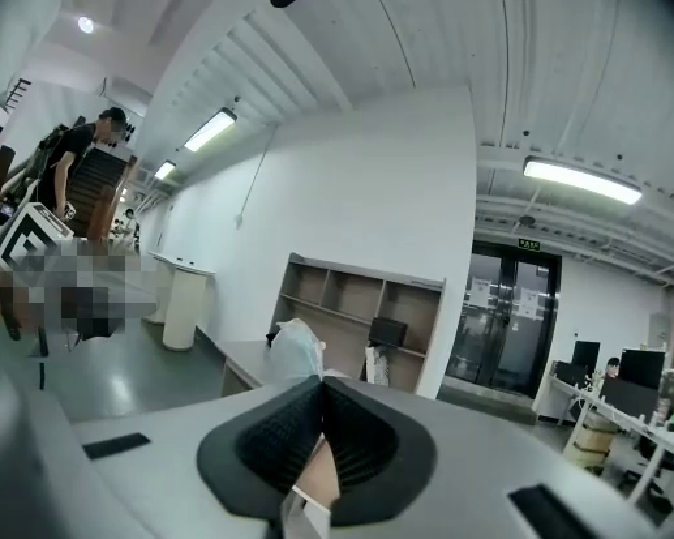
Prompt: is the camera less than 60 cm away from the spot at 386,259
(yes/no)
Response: no

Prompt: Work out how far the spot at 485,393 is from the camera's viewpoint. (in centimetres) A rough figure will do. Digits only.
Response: 258

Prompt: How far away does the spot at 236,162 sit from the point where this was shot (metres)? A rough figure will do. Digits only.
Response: 2.36

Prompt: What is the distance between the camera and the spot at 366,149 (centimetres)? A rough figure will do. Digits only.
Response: 133

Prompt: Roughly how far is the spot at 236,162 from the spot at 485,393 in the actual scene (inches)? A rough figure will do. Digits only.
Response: 211

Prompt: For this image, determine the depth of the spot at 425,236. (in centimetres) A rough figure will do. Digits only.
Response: 101

